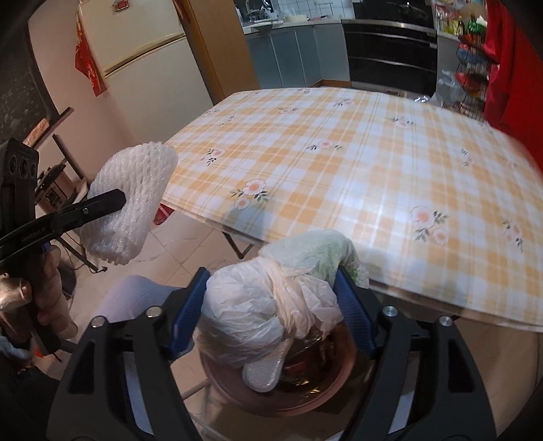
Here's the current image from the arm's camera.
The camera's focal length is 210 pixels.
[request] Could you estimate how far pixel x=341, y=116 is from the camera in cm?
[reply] In this image, the depth of pixel x=341, y=116 is roughly 44 centimetres.
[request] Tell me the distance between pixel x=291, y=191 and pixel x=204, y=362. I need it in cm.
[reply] Pixel x=291, y=191 and pixel x=204, y=362 are 32 centimetres apart.
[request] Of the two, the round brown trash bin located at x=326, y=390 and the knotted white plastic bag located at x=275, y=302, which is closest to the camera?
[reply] From the camera's viewpoint, the closer of the round brown trash bin located at x=326, y=390 and the knotted white plastic bag located at x=275, y=302 is the knotted white plastic bag.
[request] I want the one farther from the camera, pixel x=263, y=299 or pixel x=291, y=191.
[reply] Measured from the camera, the farther of pixel x=263, y=299 and pixel x=291, y=191 is pixel x=291, y=191.
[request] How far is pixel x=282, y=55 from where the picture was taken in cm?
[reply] The distance from the camera to pixel x=282, y=55 is 132 centimetres.
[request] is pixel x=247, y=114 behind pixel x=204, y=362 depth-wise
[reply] yes
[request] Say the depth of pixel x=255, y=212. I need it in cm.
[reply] From the look of it, pixel x=255, y=212 is 31 centimetres from the camera.
